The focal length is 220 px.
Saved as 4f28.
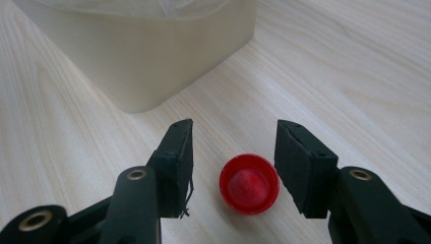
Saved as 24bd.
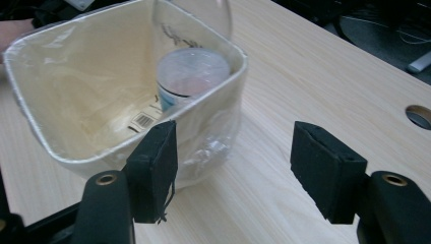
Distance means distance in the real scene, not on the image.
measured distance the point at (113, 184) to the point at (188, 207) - 20.0 cm.
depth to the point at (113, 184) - 6.4 cm.
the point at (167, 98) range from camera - 18.1 cm.
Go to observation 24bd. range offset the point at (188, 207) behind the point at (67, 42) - 3.6 cm.
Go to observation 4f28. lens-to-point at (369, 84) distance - 16.0 cm.
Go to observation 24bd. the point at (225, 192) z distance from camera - 25.9 cm.
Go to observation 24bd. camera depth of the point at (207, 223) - 23.9 cm.
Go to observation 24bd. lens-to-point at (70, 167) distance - 12.6 cm.
